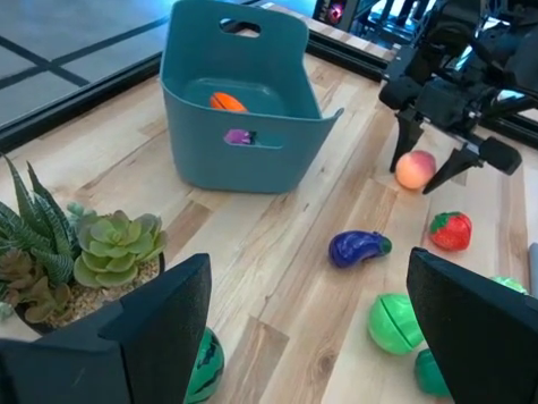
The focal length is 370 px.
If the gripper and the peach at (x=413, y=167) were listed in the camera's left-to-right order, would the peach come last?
Yes
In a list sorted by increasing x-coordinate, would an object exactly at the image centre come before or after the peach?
Before
